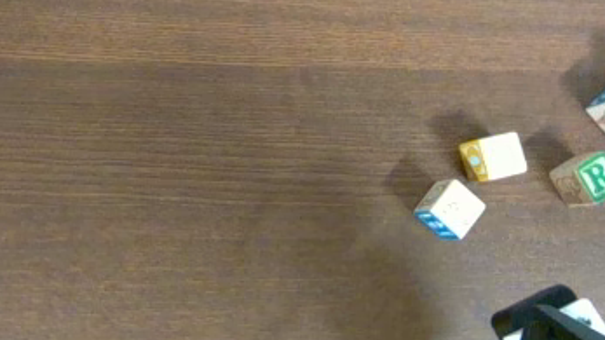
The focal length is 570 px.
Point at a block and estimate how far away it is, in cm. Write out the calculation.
Pixel: (450, 208)
Endpoints: (429, 192), (471, 227)
Size in the image = sqrt((471 - 429)^2 + (227 - 192)^2) = 55 px
Real size ≈ 3.6 cm
Distance = focal length * real size / size in the image = 570 * 3.6 / 55 = 37.3 cm
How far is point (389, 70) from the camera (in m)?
0.441
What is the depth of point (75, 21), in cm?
42.0
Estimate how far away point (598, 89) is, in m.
0.458
